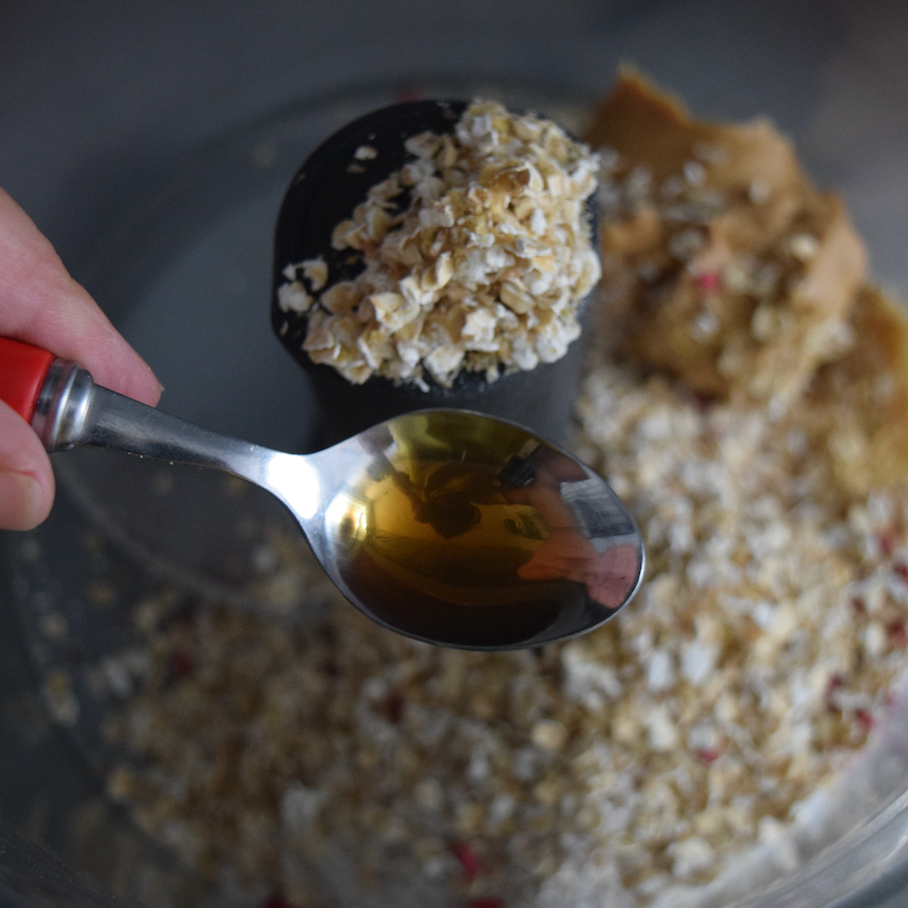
Operator: Tell me the distance from the viewpoint to the measuring cup filled with oats at x=440, y=267. (in mm) A rough figure will do.
Robot: Estimated at 197 mm.
Operator: Tell me the distance from the viewpoint to the point at x=593, y=651. (in mm) A rough figure will do.
Robot: Estimated at 251 mm.
Operator: Tell me the distance from the viewpoint to the point at x=360, y=345. (in mm) A rough figure will do.
Robot: Estimated at 203 mm.
Operator: Tell me the distance from the viewpoint to the point at x=463, y=577. (in mm) A rough figure will do.
Robot: Estimated at 214 mm.
Operator: Tell me the distance from the viewpoint to the point at x=296, y=681. (in mm) A rough figure will do.
Robot: Estimated at 272 mm.
Operator: Work out how far the measuring cup filled with oats at x=440, y=267 is from the point at x=360, y=345. (in mm) A rough figure will do.
Robot: Close to 20 mm.
